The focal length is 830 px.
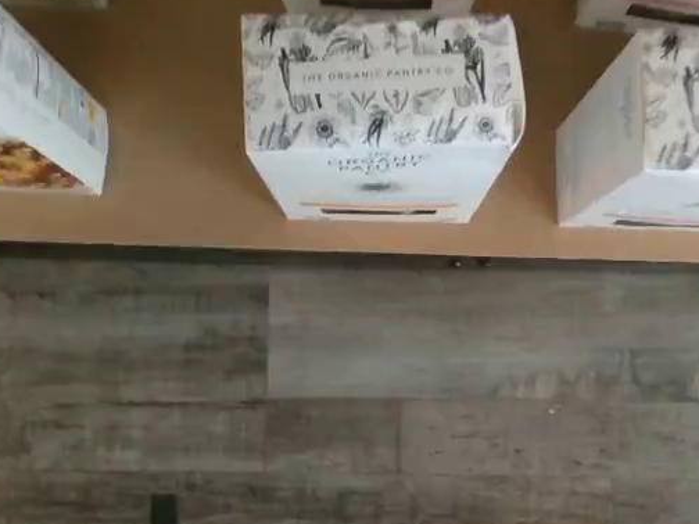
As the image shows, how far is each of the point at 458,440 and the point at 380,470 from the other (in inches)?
2.36

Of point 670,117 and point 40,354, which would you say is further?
point 40,354

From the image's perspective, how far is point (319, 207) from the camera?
1.629 ft

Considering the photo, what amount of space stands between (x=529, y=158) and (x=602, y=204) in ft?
0.354

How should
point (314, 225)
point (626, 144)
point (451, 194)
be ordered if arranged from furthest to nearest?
point (314, 225)
point (451, 194)
point (626, 144)

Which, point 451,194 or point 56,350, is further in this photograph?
point 56,350

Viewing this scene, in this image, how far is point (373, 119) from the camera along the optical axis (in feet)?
1.209

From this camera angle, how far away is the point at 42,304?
0.624 metres

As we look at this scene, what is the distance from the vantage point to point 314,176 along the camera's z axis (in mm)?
414

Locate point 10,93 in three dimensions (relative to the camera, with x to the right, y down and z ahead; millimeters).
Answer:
(-163, -81, 411)

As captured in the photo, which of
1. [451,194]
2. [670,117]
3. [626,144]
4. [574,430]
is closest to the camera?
[670,117]

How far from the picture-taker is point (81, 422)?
61.1cm

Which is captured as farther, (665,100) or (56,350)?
(56,350)

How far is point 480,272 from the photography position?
0.616 m

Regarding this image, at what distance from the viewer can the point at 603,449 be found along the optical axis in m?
0.594

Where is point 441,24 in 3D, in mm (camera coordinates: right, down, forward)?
(40, -104, 367)

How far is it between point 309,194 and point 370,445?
0.222 m

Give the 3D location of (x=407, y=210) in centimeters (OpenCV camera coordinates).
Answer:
(3.5, -3.1, 49.9)

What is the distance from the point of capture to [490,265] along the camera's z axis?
0.613 m

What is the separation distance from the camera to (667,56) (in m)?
0.370

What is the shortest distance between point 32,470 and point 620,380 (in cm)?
42.8

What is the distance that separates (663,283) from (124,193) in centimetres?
38.7

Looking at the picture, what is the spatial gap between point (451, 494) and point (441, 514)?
0.016 metres
